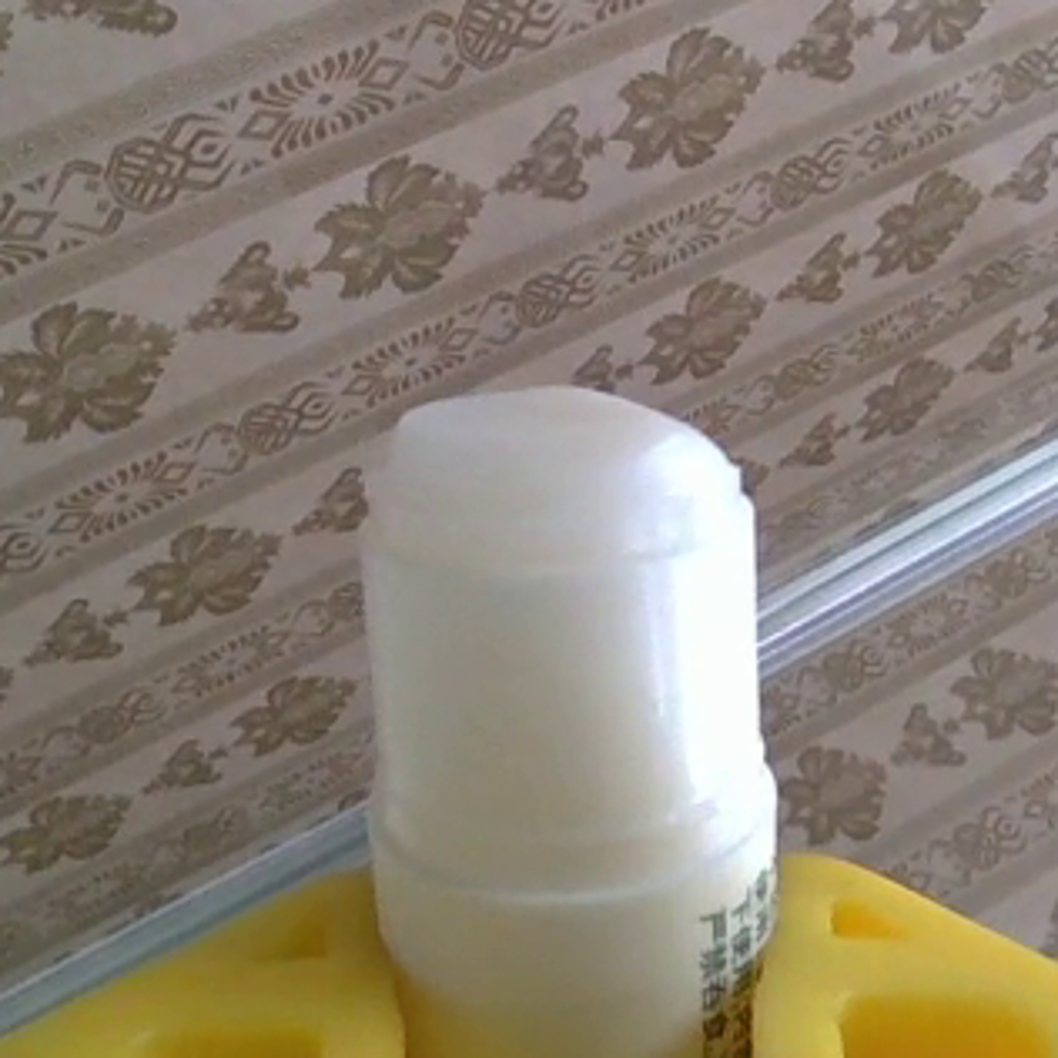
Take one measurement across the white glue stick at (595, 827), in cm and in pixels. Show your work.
True span ≈ 2.4 cm
Edges: (373, 831), (775, 824)
Apparent span = √((775 - 373)² + (831 - 824)²) = 402 px
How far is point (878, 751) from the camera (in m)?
0.837
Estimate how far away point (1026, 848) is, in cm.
78.8
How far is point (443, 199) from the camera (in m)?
0.530
